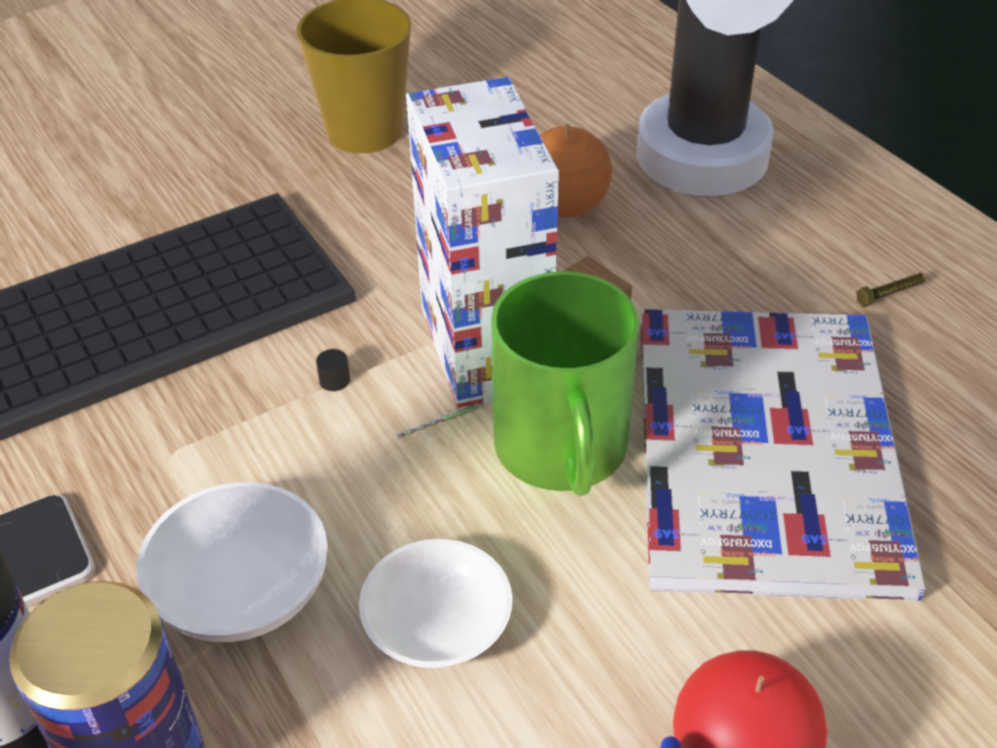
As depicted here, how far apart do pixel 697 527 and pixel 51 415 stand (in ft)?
1.35

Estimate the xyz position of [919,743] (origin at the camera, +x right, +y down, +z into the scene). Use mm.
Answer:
(215, 189, 659)

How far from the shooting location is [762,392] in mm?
816

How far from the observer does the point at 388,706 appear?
0.68m

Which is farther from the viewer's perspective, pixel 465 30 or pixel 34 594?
pixel 465 30

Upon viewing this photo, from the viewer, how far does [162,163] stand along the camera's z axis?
40.15 inches

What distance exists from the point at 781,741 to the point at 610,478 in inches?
8.95

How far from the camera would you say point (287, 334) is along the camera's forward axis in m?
0.88

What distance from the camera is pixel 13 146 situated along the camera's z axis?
1038 millimetres

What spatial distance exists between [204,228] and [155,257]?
0.05 m

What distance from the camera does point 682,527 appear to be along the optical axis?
2.432ft

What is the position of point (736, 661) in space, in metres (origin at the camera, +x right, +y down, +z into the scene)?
(0.115, 0.139, 0.621)

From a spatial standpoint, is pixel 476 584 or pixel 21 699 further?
pixel 476 584

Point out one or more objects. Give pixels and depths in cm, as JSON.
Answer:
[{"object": "bowl", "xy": [435, 603], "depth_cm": 71.8}]

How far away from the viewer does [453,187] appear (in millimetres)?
705

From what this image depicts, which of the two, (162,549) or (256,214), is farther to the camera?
(256,214)

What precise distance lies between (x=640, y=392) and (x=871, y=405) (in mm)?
145

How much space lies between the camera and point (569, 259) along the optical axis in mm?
932
